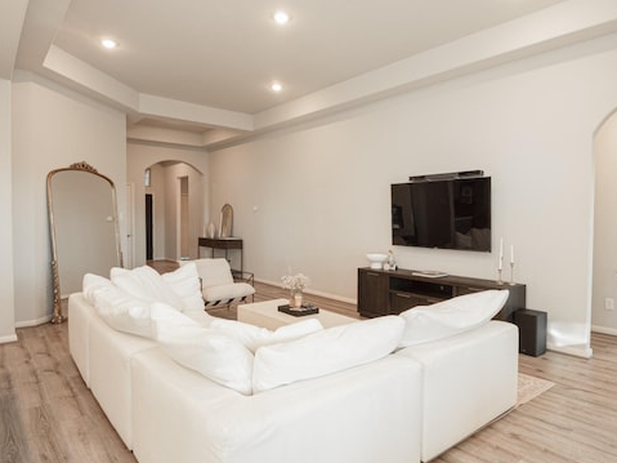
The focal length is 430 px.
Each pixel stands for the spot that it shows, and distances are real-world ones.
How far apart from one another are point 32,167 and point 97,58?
1462 mm

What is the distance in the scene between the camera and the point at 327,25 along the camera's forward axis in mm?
4171

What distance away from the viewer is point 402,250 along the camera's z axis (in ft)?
18.0

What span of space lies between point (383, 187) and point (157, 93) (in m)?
3.68

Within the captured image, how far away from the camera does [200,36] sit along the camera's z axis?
4.52 m

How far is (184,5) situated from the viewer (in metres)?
3.86

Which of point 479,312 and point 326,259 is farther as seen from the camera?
point 326,259

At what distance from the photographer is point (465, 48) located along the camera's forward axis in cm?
434

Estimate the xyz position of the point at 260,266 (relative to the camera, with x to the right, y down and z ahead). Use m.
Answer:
(-0.90, 0.67, 8.33)

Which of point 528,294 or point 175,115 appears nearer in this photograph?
point 528,294

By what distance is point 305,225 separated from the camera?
713 centimetres

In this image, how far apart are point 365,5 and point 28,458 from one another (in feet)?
13.2

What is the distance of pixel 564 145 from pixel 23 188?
19.0 feet

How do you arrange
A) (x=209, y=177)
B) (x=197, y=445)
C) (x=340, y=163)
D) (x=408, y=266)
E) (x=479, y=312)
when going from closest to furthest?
(x=197, y=445) < (x=479, y=312) < (x=408, y=266) < (x=340, y=163) < (x=209, y=177)

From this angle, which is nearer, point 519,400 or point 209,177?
point 519,400

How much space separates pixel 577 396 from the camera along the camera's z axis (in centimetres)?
299

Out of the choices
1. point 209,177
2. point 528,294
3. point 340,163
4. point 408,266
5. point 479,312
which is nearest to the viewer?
point 479,312

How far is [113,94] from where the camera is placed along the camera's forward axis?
5.90 meters

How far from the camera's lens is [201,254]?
10.2 meters

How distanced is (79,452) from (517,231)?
4055 millimetres

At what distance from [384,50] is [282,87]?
1844mm

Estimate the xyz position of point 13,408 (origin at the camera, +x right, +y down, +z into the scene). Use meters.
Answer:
(-1.95, 1.17, 2.98)

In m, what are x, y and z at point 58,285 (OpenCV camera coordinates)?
(-2.99, 0.65, 5.36)
